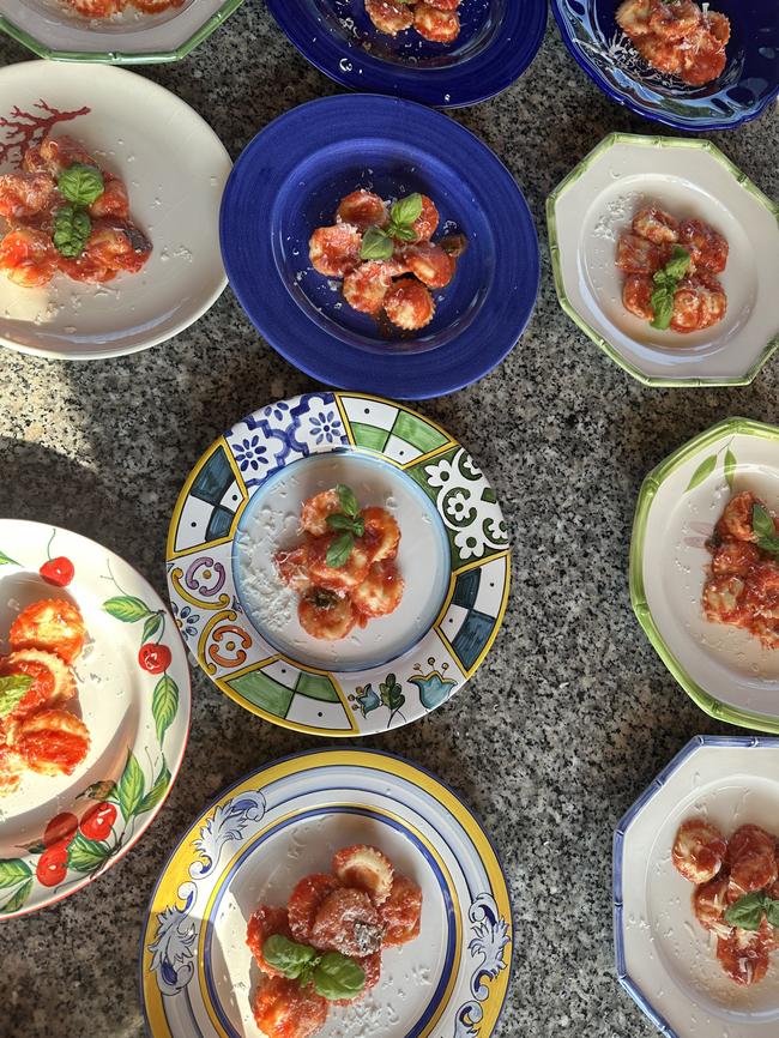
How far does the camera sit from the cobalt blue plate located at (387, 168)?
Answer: I'd say 88.6 cm.
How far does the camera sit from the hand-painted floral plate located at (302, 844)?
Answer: I'd say 83.3 cm.
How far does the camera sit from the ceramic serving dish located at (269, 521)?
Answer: I'd say 84.5 cm.
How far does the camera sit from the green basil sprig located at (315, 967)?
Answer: I'd say 79.0 cm.
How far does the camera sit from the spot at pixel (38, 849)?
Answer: I'd say 78.3 cm.
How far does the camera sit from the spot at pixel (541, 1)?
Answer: I'd say 90.9 cm.
